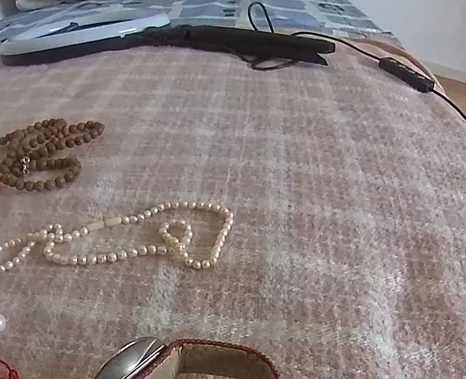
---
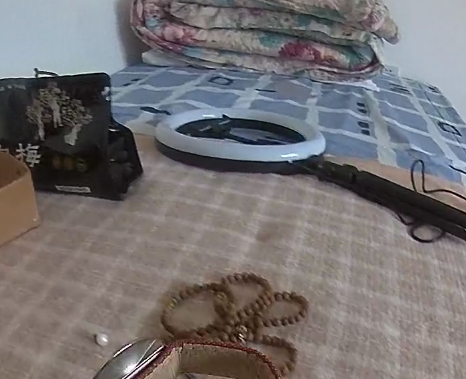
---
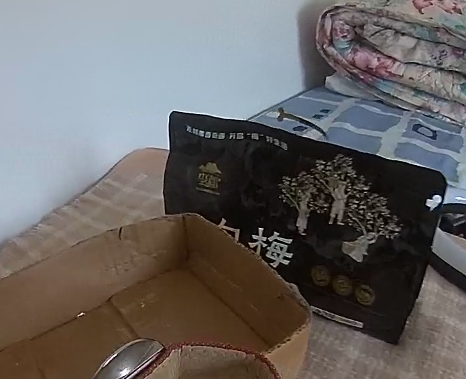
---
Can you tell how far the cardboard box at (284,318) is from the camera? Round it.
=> around 0.28 m
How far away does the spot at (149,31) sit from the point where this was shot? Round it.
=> around 0.60 m
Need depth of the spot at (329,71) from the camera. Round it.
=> around 1.28 m
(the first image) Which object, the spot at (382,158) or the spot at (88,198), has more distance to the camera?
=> the spot at (382,158)
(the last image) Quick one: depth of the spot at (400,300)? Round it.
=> around 0.28 m
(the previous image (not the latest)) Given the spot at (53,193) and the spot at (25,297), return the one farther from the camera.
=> the spot at (53,193)
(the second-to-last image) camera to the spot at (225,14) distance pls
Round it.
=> around 1.13 m
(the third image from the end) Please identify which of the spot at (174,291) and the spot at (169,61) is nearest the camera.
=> the spot at (174,291)
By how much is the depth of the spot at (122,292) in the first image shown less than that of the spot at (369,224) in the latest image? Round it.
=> 0.12 m
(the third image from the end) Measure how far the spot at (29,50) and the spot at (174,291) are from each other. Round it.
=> around 0.44 m
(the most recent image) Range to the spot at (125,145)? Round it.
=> around 0.61 m
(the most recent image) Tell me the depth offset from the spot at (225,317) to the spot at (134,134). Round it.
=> around 0.30 m
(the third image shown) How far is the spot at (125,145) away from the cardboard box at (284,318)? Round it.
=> around 0.41 m
